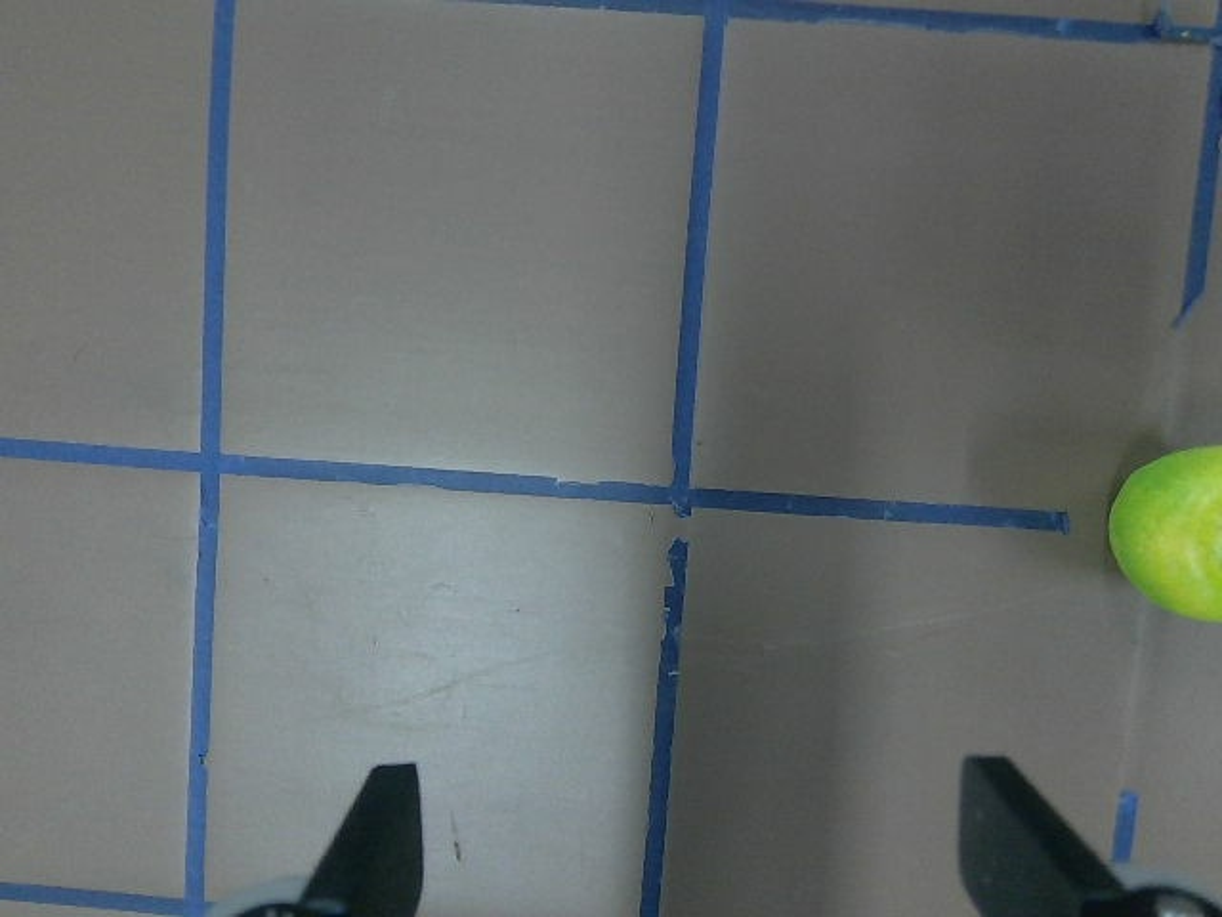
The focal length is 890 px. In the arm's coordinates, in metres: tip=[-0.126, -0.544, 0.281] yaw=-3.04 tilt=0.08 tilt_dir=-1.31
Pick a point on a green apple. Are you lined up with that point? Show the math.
Green apple: pixel (1165, 526)
Going straight down, the gripper lands at: (653, 556)
Error right in the picture ≈ 0.227 m
Error up in the picture ≈ 0.016 m
Picture right, in the arm's axes = (cos(yaw), sin(yaw)) = (cos(-3.04), sin(-3.04)) = (-0.995, -0.101)
Picture up, in the arm's axes = (-sin(yaw), cos(yaw)) = (0.101, -0.995)
Move = error right × picture right + error up × picture up = 0.227 × (-0.995, -0.101) + 0.016 × (0.101, -0.995) = (-0.224, -0.039) m
New position = tip + move = (-0.126, -0.544) + (-0.224, -0.039) = (-0.350, -0.583) m
Distance to move = √((-0.224)² + (-0.039)²) = 0.227 m
Lined up (within 0.02 m)? 0.227 ≥ 0.02, so no
